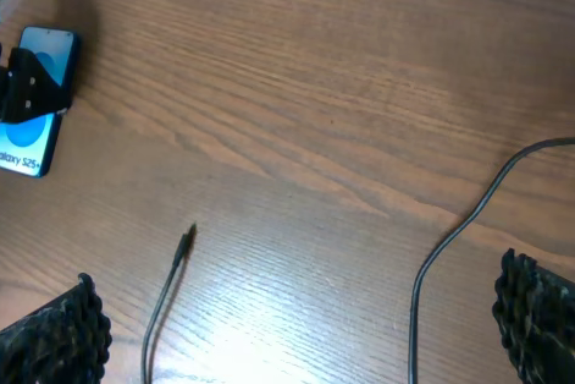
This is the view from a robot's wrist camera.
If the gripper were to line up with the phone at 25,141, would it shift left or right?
For the phone at 25,141, it's left.
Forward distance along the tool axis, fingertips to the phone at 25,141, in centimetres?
Approximately 30.5 cm.
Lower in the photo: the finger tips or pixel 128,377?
Pixel 128,377 is lower in the photo.
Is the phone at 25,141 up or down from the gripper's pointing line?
Go down.
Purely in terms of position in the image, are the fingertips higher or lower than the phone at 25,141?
The fingertips are lower in the image.
